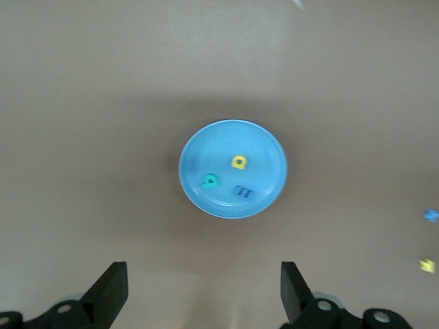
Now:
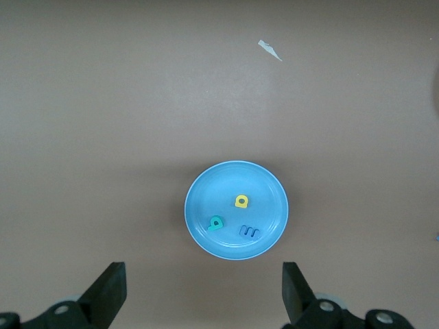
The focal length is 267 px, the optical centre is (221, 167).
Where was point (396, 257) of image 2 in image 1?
[380, 228]
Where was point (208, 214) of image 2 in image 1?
[203, 171]
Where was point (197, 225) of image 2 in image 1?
[191, 182]
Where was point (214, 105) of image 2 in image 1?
[220, 55]
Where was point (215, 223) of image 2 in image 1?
[210, 180]
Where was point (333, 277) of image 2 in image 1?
[317, 241]
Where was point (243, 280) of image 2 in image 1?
[232, 236]
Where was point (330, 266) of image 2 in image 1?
[317, 230]
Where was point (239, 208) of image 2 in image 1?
[236, 168]
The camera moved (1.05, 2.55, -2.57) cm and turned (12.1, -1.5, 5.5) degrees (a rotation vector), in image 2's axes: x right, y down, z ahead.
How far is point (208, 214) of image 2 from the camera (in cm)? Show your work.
Same point in image 1: (203, 171)
Lens distortion: small
With the camera's turn undone = (203, 171) rotated by (-12.1, 1.5, -5.5) degrees = (213, 230)
Parallax in y = 230 - 214 = 16 px
Pixels from centre = 230 - 167 = 63 px
Depth = (focal length * move down - pixels from centre * move ahead) / parallax = (267 * 2.55 - 63 * (-2.57)) / 16 = (680.85 - (-161.91)) / 16 = 842.76 / 16 = 52.7 cm
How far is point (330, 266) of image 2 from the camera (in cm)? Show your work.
Same point in image 1: (317, 230)
Lens distortion: small
With the camera's turn undone = (317, 230) rotated by (-12.1, 1.5, -5.5) degrees = (341, 284)
Parallax in y = 284 - 266 = 18 px
Pixels from centre = 284 - 167 = 117 px
Depth = (focal length * move down - pixels from centre * move ahead) / parallax = (267 * 2.55 - 117 * (-2.57)) / 18 = (680.85 - (-300.69)) / 18 = 981.54 / 18 = 54.5 cm
